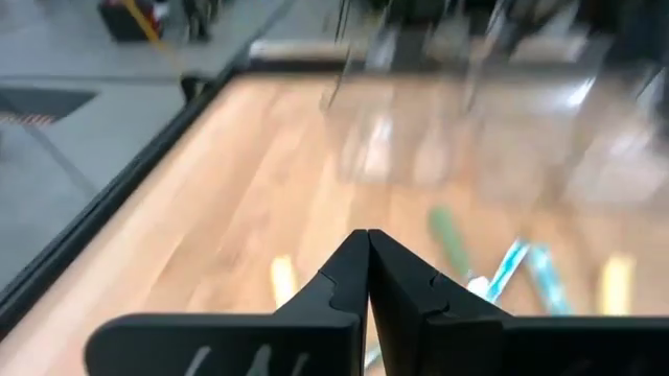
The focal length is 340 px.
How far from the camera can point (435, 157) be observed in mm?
476

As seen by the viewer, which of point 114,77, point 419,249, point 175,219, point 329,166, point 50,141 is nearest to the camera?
point 419,249

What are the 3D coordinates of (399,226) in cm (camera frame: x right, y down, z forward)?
(7.1, 3.9, 38.4)

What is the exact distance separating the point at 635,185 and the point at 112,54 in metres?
4.156

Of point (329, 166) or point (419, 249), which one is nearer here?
point (419, 249)

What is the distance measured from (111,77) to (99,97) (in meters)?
0.399

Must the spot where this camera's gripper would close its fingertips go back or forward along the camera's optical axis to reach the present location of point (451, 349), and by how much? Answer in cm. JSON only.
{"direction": "back", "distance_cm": 6.1}

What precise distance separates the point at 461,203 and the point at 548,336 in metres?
0.391

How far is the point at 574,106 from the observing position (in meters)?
0.552

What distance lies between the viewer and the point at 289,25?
3.485 metres

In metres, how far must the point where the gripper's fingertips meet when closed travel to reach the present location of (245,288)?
0.259

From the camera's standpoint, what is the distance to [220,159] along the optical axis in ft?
1.664

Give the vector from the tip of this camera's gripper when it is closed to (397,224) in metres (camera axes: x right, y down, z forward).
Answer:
(0.059, 0.018, 0.277)

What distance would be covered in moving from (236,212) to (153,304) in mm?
135

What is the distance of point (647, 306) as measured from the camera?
293mm

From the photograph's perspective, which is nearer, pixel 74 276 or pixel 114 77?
pixel 74 276

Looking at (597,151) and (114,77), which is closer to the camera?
(597,151)

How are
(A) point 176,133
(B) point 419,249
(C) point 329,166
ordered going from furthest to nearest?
(A) point 176,133 > (C) point 329,166 > (B) point 419,249

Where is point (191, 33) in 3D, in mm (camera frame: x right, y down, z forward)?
(-1520, -1645, 3509)

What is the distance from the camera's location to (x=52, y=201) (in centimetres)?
170.9

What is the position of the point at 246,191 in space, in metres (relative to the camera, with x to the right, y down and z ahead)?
(-0.120, 0.000, 0.447)

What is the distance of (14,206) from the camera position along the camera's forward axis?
1.697 meters

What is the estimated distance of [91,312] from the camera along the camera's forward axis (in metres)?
0.325

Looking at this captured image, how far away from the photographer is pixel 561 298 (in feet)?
0.987

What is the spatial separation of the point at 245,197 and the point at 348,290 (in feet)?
1.281

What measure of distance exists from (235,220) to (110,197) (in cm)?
17.1

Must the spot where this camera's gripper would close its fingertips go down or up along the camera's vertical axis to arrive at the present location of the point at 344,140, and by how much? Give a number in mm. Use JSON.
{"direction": "up", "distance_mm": 97}
